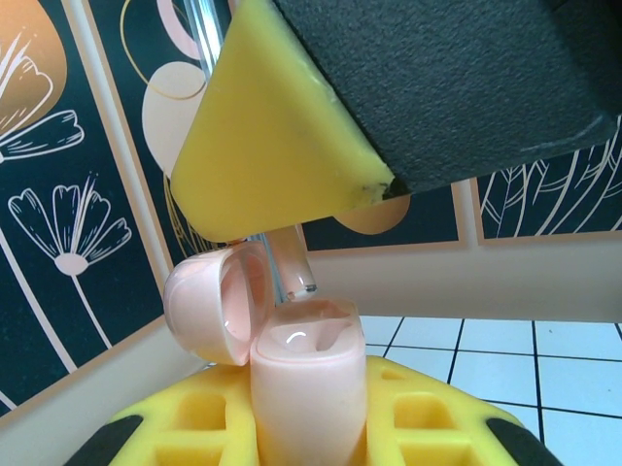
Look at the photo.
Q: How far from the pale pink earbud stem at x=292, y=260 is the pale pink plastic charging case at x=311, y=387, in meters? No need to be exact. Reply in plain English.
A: A straight line from the pale pink plastic charging case at x=311, y=387 to the pale pink earbud stem at x=292, y=260 would be 0.03 meters long.
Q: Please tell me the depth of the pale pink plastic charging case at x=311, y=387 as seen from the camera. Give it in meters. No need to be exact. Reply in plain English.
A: In this image, the depth of the pale pink plastic charging case at x=311, y=387 is roughly 0.06 meters.
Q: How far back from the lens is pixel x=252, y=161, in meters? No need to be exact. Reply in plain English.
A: From where the picture was taken, pixel x=252, y=161 is about 0.06 meters away.
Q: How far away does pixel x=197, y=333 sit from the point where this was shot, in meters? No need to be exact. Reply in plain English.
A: The estimated depth of pixel x=197, y=333 from the camera is 0.07 meters.
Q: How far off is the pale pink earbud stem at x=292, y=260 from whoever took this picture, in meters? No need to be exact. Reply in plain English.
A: The distance between the lens and the pale pink earbud stem at x=292, y=260 is 0.08 meters.
